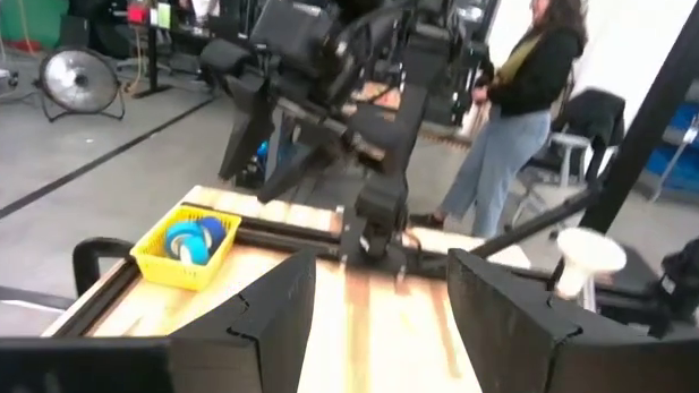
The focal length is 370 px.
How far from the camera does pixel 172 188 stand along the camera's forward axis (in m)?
2.485

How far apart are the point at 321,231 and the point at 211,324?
0.664m

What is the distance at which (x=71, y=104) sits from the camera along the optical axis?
314.6 centimetres

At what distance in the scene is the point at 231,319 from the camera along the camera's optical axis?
63 millimetres

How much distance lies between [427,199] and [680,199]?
3.273m

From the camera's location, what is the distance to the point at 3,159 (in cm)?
239.5

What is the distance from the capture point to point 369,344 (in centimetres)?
51.7

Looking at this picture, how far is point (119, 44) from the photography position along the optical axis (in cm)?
419.6

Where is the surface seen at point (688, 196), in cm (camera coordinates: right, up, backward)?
(375.9, 0.0, -401.7)

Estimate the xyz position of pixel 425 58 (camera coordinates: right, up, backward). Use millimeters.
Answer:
(117, 212, -563)

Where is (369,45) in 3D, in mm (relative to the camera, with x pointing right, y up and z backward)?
(17, 123, -300)

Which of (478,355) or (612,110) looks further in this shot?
(612,110)

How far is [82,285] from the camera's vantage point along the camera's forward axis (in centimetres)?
55.5

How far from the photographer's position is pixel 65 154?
8.595 ft

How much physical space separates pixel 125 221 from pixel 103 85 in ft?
6.052

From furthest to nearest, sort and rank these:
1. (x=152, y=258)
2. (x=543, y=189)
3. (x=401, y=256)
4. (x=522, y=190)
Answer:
(x=522, y=190), (x=543, y=189), (x=401, y=256), (x=152, y=258)

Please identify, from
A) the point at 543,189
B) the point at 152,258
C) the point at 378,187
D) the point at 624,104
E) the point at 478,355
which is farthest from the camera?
the point at 543,189

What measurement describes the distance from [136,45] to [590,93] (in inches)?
179.61

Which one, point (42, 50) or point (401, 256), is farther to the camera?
point (42, 50)

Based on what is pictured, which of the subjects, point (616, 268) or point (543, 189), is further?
point (543, 189)

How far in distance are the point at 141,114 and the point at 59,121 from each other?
0.688 meters

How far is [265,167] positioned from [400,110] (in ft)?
6.381

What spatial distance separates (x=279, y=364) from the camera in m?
0.069
